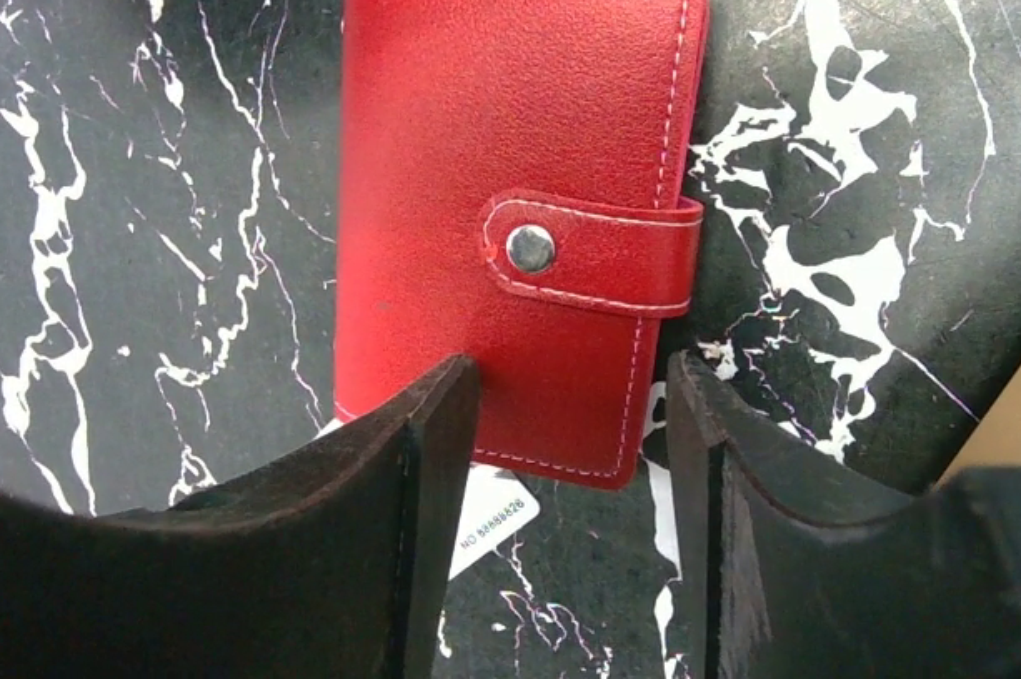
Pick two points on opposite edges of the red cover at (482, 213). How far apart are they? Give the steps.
True size ≈ 7.4 cm
Edge pixels: (341, 209), (698, 221)
Apparent size = √((698 - 341)² + (221 - 209)²) = 357 px
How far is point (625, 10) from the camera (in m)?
0.12
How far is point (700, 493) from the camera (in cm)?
9.4
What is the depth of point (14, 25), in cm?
19.4
